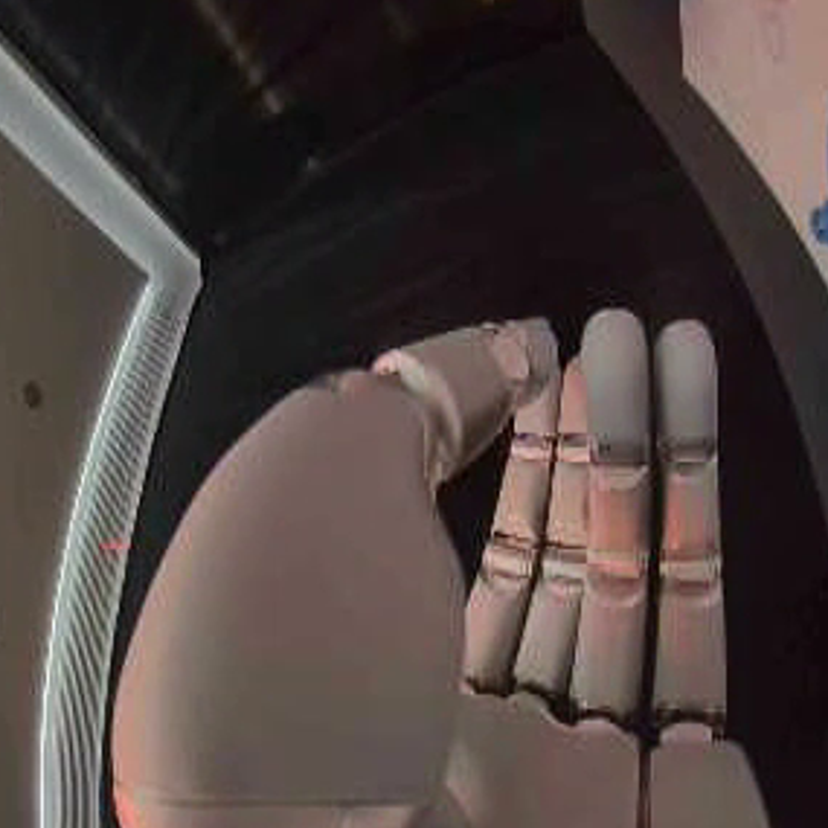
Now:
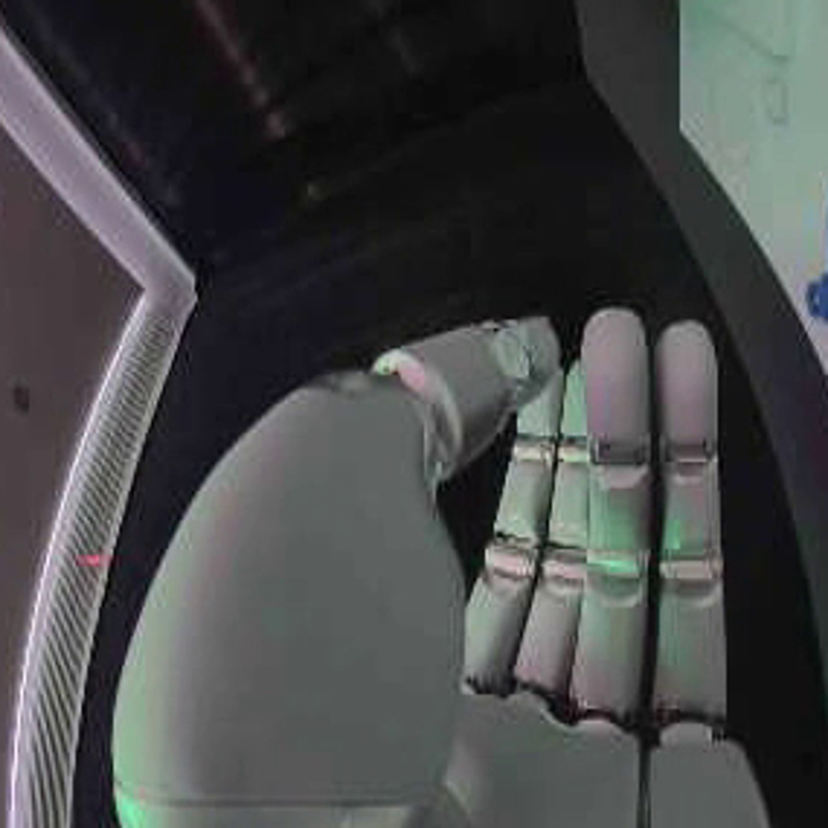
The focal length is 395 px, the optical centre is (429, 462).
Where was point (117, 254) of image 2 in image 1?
[120, 243]
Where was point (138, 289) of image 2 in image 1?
[142, 277]
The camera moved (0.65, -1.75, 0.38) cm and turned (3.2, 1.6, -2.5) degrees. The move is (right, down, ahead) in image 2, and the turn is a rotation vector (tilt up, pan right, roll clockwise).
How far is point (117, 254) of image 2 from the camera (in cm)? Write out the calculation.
In image 1: (120, 243)
Lens distortion: too large to triangulate
Estimated depth: about 144.9 cm
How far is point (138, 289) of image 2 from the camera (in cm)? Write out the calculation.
In image 1: (142, 277)
Lens distortion: too large to triangulate
Estimated depth: about 158.1 cm
